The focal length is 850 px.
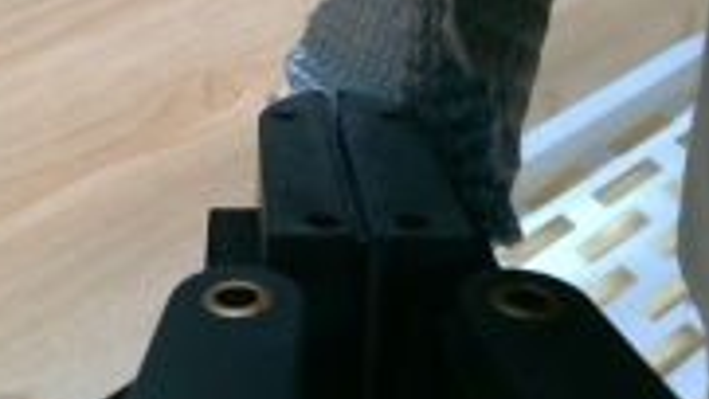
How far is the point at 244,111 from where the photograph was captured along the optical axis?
246 mm

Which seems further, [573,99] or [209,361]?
[573,99]

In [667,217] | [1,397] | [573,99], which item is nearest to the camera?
[1,397]

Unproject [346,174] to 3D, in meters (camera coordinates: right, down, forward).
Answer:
(-0.001, -0.003, 0.095)

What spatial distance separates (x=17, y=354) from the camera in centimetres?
19.3

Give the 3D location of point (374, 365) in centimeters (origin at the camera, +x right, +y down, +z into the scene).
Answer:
(0.2, 1.6, 8.8)

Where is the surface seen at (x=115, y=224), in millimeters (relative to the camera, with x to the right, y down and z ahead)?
(-63, 7, 218)

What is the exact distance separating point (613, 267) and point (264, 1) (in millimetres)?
142

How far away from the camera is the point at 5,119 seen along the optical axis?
23.9 cm

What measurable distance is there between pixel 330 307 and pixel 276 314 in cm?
1.4

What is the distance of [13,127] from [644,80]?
17.4cm

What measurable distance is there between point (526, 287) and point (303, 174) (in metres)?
0.027

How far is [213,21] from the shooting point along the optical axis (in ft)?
0.890

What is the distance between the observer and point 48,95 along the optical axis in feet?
0.806

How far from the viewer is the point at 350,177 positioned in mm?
94

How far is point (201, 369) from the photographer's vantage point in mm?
64

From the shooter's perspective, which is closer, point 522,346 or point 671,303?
point 522,346

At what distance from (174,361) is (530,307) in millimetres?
30

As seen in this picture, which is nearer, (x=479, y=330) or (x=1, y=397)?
(x=479, y=330)

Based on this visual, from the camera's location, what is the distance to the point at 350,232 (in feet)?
0.270

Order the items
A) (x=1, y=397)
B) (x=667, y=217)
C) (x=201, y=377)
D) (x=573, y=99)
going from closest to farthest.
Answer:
(x=201, y=377) < (x=1, y=397) < (x=667, y=217) < (x=573, y=99)

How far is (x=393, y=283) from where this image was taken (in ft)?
0.271

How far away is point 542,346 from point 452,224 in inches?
0.69
